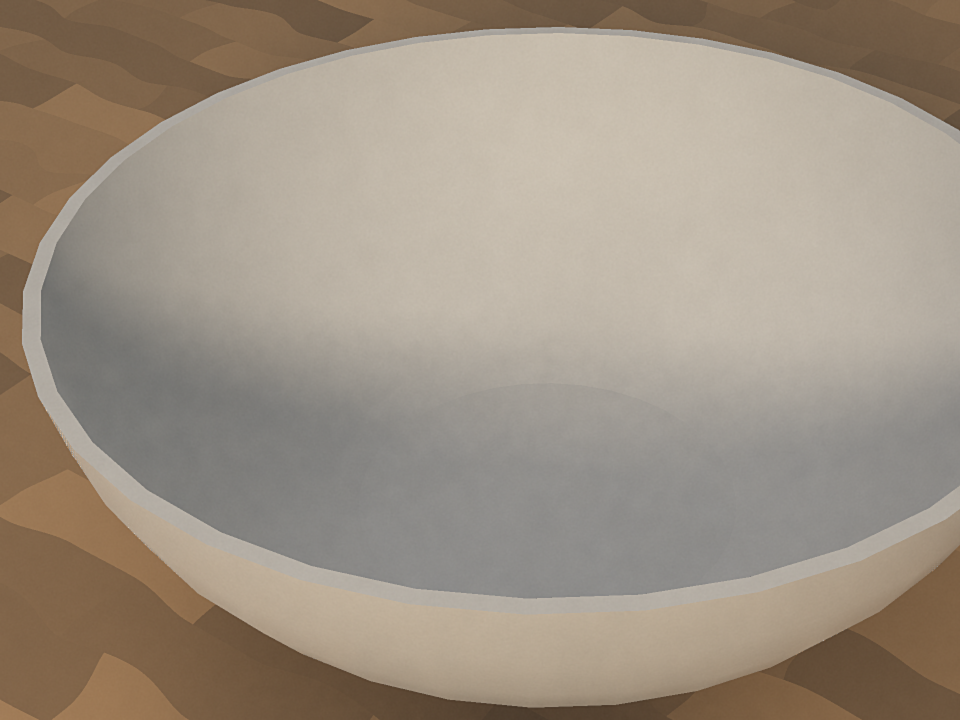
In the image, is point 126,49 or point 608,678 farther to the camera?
point 126,49

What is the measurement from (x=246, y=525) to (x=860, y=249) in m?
0.134

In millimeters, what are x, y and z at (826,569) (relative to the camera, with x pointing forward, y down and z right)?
(229, 28, 46)

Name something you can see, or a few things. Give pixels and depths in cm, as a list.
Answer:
- bowl (523,357): 36.3 cm

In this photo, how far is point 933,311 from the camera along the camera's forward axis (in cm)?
32.4

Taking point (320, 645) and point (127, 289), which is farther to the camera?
point (127, 289)

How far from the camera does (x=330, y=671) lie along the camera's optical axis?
29.8 centimetres

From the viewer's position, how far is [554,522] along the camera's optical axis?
322 millimetres

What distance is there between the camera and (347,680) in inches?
11.66

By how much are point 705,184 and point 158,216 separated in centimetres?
11.6

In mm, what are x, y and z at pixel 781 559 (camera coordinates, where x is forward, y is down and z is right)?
(309, 36, 55)

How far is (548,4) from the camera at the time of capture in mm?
520

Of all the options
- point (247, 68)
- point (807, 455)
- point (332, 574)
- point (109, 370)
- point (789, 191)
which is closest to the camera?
point (332, 574)

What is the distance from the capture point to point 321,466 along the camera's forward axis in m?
0.335

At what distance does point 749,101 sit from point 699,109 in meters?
0.011

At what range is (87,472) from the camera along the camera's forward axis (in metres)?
0.257

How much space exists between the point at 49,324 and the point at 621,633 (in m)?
0.116

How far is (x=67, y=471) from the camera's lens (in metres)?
0.344
